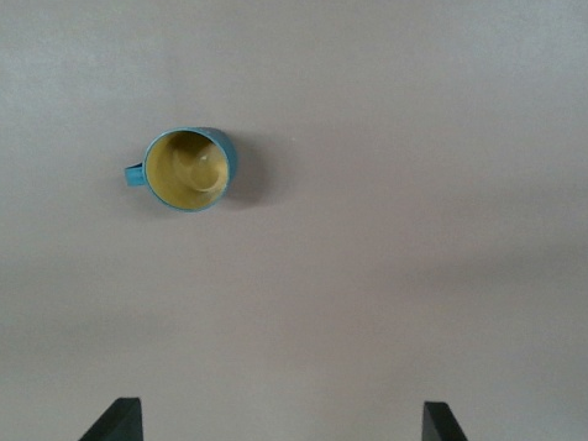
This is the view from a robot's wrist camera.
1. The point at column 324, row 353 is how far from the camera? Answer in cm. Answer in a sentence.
The range from the camera to the point at column 324, row 353 is 61.4 cm.
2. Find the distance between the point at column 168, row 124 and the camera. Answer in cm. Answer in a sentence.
The point at column 168, row 124 has a depth from the camera of 55.1 cm.
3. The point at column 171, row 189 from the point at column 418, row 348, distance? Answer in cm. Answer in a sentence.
The vector from the point at column 171, row 189 to the point at column 418, row 348 has a length of 36.6 cm.
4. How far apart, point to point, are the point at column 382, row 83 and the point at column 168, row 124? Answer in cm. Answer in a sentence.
Measured in 3D, the distance from the point at column 382, row 83 to the point at column 168, row 124 is 24.4 cm.
